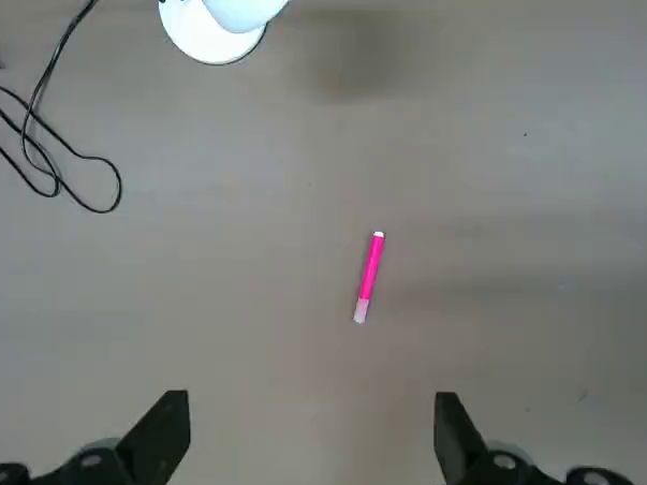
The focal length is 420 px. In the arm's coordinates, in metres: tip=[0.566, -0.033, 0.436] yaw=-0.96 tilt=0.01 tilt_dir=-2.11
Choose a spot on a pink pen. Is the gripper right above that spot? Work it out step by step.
Pink pen: at (379, 236)
Going straight down, the gripper lands at: (334, 256)
Gap right in the image ~ 0.062 m
Gap up in the image ~ 0.029 m
Image right, in the arm's axes = (cos(yaw), sin(yaw)) = (cos(-0.96), sin(-0.96)) = (0.574, -0.819)
Image up, in the arm's axes = (-sin(yaw), cos(yaw)) = (0.819, 0.574)
Move = gap right * image right + gap up * image up = 0.062 * (0.574, -0.819) + 0.029 * (0.819, 0.574) = (0.059, -0.034) m
Goal = tip + move = (0.566, -0.033) + (0.059, -0.034) = (0.625, -0.067) m
Length of the move = sqrt(0.059**2 + (-0.034)**2) = 0.068 m
Lined up (within 0.02 m)? 0.068 >= 0.02, so no
